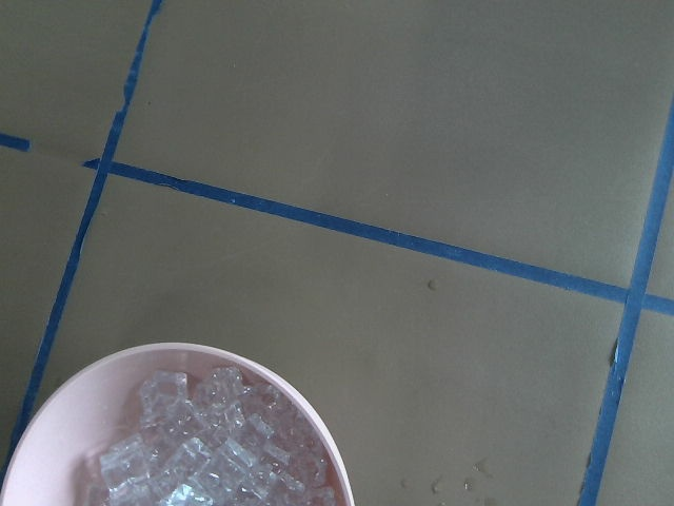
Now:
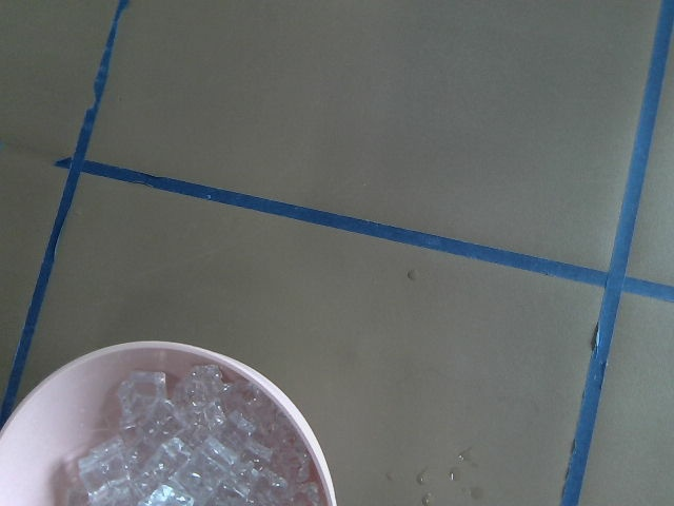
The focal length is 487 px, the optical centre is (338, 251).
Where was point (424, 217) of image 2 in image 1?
[446, 228]
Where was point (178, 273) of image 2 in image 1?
[201, 275]
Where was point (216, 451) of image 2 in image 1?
[235, 453]
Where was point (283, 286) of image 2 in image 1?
[304, 291]
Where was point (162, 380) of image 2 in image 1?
[183, 380]
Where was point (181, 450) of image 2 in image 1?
[201, 450]
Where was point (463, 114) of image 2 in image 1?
[488, 127]
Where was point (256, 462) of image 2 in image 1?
[274, 465]
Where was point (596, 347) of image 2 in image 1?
[614, 363]
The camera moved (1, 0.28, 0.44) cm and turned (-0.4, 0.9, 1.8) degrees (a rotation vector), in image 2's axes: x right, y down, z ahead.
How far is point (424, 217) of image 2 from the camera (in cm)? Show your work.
Same point in image 1: (446, 228)
Lens distortion: small
Corrected for the turn = (446, 228) rotated by (0.4, -0.9, -1.8) degrees = (437, 221)
Shift in x = 437 - 424 = 13 px
Pixels from centre = 437 - 338 = 99 px
Depth = (focal length · move right - pixels from centre · move ahead) / shift = (487 · 1 - 99 · 0.44) / 13 = (487 - 43.56) / 13 = 443.44 / 13 = 34.1 cm
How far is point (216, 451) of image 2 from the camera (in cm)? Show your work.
Same point in image 1: (235, 453)
Lens distortion: small
Corrected for the turn = (235, 453) rotated by (0.4, -0.9, -1.8) degrees = (234, 453)
Shift in x = 234 - 216 = 18 px
Pixels from centre = 234 - 338 = -104 px
Depth = (focal length · move right - pixels from centre · move ahead) / shift = (487 · 1 - (-104) · 0.44) / 18 = (487 - (-45.76)) / 18 = 532.76 / 18 = 29.6 cm
